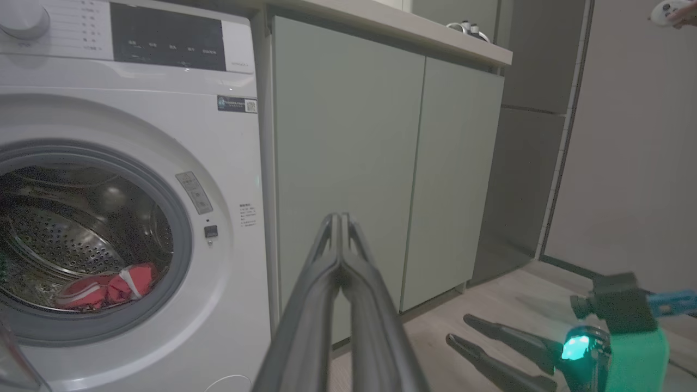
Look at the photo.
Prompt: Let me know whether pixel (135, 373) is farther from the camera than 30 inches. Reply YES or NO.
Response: NO

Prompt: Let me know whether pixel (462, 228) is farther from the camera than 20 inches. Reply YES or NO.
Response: YES

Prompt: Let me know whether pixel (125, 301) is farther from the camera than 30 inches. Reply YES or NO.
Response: NO

